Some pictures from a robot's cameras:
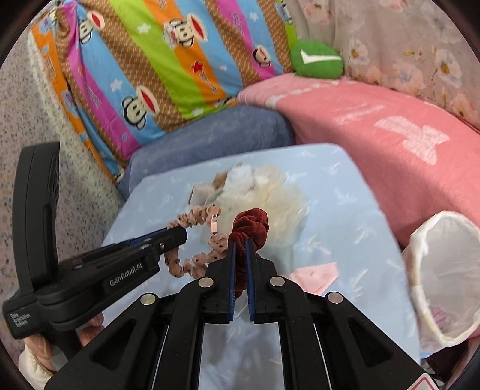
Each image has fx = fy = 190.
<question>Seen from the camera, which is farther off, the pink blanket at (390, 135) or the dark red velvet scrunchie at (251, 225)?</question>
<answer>The pink blanket</answer>
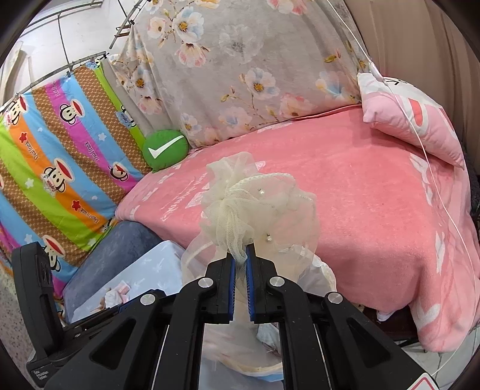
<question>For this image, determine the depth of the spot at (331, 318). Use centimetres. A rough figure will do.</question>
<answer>About 5 cm</answer>
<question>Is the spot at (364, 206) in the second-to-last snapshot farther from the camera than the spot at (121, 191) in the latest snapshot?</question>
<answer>No</answer>
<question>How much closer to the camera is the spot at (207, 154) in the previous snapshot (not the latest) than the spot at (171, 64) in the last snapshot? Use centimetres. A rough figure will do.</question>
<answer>14 cm</answer>
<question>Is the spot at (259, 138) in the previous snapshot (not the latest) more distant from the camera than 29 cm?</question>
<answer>Yes</answer>
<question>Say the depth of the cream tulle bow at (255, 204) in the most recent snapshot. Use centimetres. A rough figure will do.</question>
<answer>About 12 cm</answer>
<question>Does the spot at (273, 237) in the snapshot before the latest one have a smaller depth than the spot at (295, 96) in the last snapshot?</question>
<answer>Yes</answer>
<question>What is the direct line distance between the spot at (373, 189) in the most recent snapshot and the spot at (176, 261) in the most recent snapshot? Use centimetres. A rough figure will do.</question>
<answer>About 53 cm</answer>
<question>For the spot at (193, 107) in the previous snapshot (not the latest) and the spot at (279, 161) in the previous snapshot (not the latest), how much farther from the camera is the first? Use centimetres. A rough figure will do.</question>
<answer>About 44 cm</answer>
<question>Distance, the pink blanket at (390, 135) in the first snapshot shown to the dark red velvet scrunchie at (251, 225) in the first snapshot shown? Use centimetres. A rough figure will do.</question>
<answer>About 46 cm</answer>
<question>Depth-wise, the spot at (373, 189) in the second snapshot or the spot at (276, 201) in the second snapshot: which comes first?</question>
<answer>The spot at (276, 201) in the second snapshot</answer>
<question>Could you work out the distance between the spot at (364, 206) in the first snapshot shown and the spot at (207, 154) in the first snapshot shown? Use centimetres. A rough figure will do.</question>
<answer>About 55 cm</answer>
